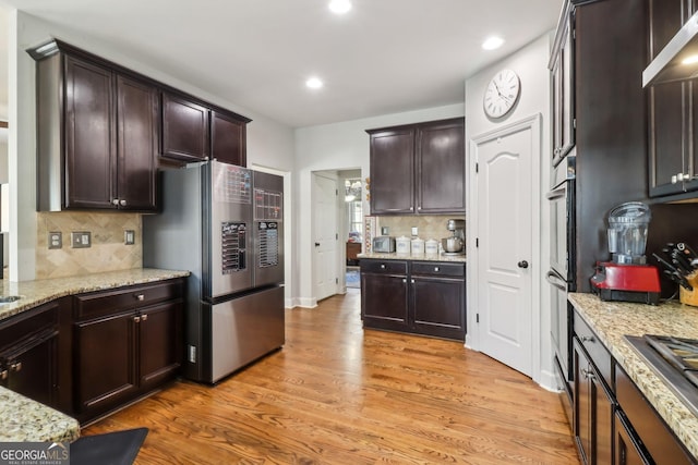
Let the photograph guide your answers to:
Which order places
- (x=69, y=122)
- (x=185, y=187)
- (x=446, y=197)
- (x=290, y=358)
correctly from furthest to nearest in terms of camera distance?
(x=446, y=197), (x=290, y=358), (x=185, y=187), (x=69, y=122)

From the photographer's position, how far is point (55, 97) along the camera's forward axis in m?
2.24

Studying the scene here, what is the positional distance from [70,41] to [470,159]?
3.49 metres

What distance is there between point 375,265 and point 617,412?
9.85 ft

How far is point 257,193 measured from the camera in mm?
3090

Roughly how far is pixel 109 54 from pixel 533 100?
3.46m

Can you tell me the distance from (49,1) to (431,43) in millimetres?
2662

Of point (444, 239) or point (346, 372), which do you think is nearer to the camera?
point (346, 372)

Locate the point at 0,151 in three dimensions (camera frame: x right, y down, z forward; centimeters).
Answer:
(-437, -101, 431)

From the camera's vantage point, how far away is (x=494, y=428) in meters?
2.10

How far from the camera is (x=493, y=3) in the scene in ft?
7.54

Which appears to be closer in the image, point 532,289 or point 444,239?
point 532,289

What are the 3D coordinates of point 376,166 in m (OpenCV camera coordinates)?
(0.35, -0.83, 4.28)

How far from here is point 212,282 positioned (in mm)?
2643

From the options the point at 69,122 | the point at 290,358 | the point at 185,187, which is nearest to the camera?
the point at 69,122

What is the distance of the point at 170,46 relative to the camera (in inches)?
110

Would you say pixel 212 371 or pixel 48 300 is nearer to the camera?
pixel 48 300

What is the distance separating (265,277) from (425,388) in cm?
166

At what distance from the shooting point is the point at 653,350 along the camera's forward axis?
1.03 metres

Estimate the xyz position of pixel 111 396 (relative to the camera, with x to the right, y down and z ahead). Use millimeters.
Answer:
(-1544, 1072, 2236)

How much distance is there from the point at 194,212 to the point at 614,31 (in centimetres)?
284

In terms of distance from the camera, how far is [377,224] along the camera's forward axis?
4684mm

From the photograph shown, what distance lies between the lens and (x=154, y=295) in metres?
2.50
